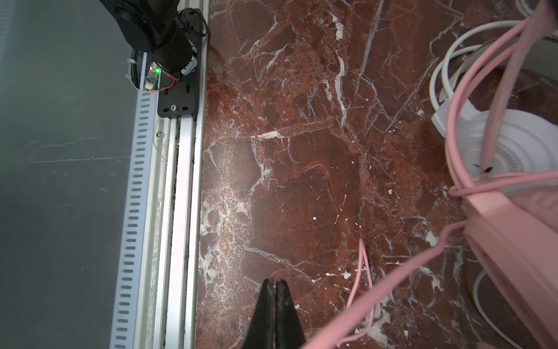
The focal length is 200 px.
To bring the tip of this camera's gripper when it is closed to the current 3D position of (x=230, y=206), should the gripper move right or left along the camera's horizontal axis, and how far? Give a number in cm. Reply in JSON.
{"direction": "left", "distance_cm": 6.5}

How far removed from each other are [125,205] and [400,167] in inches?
17.39

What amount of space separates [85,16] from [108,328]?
563 millimetres

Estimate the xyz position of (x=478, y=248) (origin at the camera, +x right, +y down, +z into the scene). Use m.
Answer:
(0.146, 0.048, 0.139)

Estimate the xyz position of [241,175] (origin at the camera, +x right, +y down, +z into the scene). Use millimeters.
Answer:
(-49, 0, 317)

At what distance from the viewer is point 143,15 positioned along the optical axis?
0.234 m

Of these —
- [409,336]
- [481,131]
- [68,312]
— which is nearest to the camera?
[481,131]

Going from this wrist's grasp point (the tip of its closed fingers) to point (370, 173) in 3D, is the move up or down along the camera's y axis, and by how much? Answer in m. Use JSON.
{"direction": "up", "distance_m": 0.053}

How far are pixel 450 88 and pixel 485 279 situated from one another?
0.235 metres

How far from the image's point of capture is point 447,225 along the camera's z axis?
269 mm

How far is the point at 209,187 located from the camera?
321mm

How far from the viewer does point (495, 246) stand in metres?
0.119

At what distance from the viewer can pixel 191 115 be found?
34.2cm

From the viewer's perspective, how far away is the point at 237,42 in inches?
14.14

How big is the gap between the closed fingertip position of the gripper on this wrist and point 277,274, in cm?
20.9

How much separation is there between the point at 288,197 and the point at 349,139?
0.127 metres

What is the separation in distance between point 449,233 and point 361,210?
0.116m

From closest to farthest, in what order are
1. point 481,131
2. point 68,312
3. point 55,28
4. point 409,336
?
point 481,131 → point 409,336 → point 68,312 → point 55,28

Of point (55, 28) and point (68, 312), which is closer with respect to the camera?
point (68, 312)

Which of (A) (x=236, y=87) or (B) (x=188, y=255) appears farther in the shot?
(A) (x=236, y=87)

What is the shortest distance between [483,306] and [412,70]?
1.046 feet

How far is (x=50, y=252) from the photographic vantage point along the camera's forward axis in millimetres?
335

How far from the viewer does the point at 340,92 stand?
1.046 ft

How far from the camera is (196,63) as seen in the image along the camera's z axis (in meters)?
0.345

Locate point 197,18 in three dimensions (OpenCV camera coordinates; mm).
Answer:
(-137, -272, 364)

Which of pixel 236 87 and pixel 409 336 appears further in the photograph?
pixel 236 87

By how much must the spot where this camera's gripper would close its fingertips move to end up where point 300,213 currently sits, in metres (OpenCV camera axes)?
(0.044, 0.003, 0.202)
